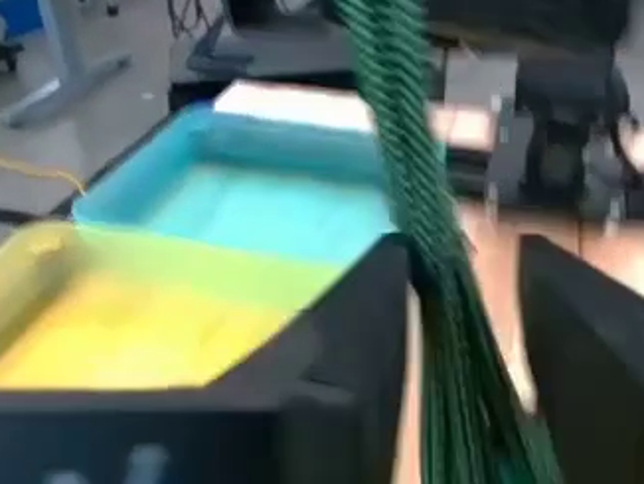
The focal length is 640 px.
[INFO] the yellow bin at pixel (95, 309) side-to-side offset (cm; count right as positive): -24.3
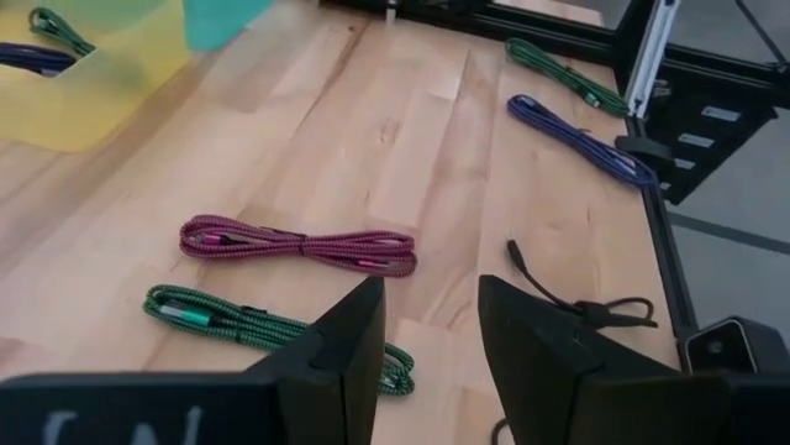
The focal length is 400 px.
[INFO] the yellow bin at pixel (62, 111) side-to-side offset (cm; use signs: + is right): -26.2
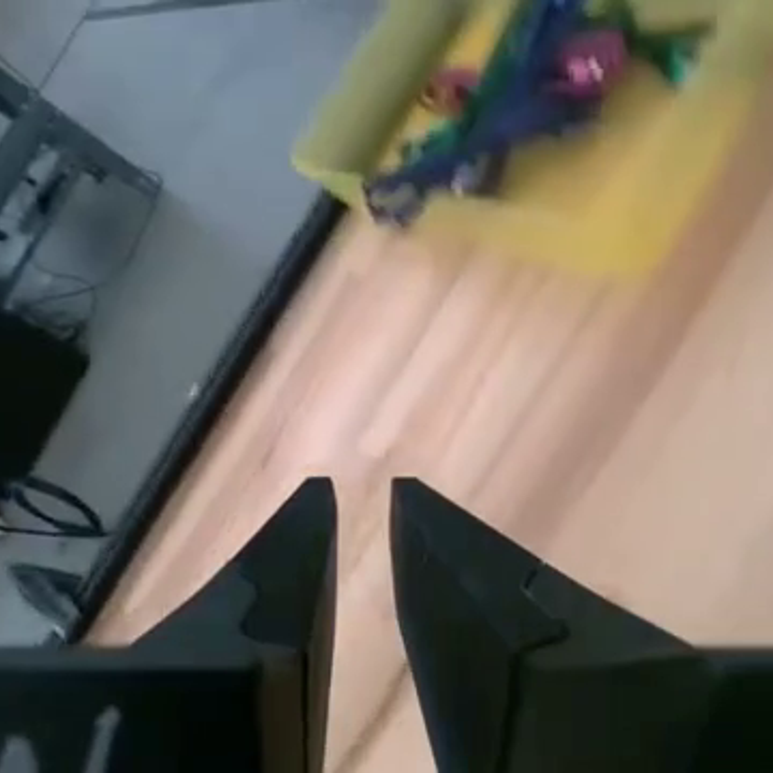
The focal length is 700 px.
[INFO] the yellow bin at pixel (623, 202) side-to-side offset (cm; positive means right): 13.2
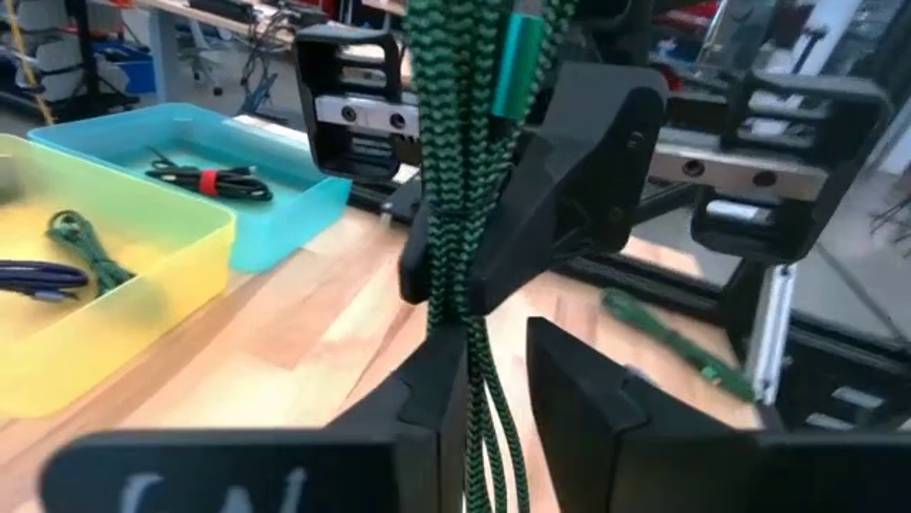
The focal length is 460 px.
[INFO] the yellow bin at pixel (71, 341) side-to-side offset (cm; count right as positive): -24.7
